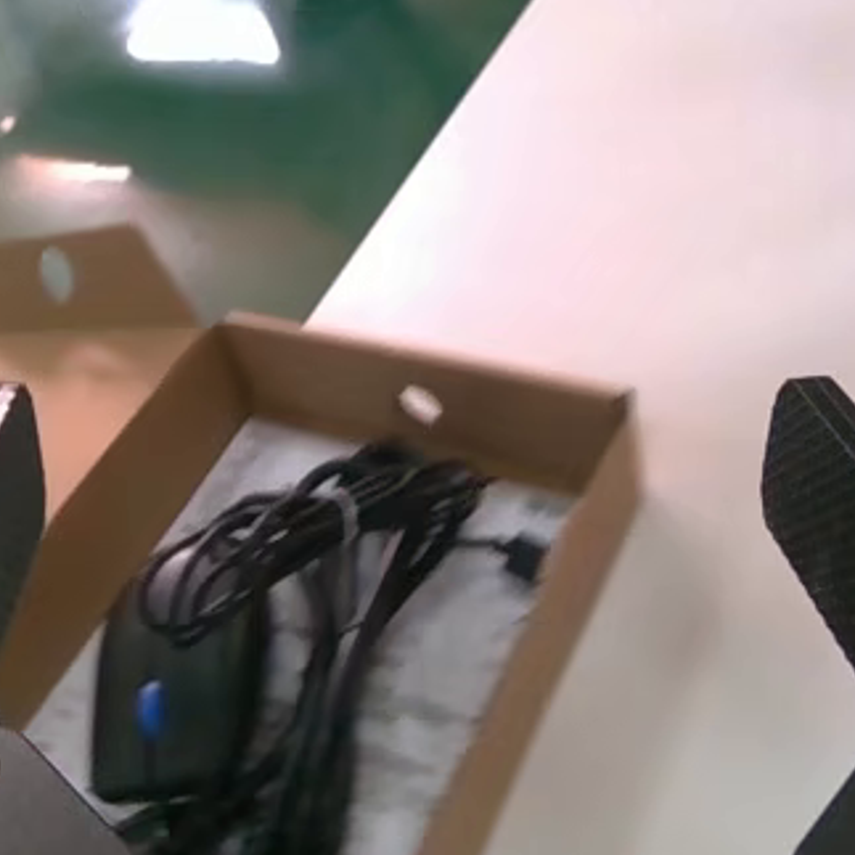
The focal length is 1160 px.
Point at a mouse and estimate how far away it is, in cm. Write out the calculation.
Position in the image: (181, 692)
Edges: (95, 688), (261, 707)
Span in the image = √((261 - 95)² + (707 - 688)²) = 167 px
Physical span ≈ 5.5 cm
Distance from the camera = focal length · physical span / span in the image = 1160 · 5.5 / 167 = 38.2 cm
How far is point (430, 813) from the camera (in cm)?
35.5
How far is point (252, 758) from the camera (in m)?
0.369
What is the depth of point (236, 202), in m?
2.167
